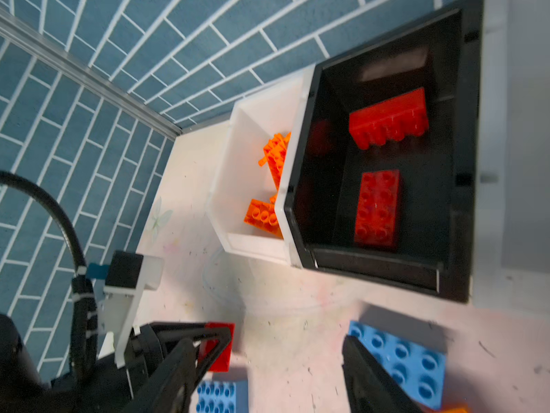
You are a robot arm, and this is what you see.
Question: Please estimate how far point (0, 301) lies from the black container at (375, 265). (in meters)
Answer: 0.676

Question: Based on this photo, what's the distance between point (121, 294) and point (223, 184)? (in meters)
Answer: 0.153

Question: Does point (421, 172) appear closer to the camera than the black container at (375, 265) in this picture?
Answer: No

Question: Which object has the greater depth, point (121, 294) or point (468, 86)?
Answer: point (121, 294)

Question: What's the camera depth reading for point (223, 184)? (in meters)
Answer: 0.287

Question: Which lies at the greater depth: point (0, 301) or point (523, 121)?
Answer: point (0, 301)

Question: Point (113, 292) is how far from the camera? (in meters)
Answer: 0.183

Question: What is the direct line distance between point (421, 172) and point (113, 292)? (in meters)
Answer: 0.285

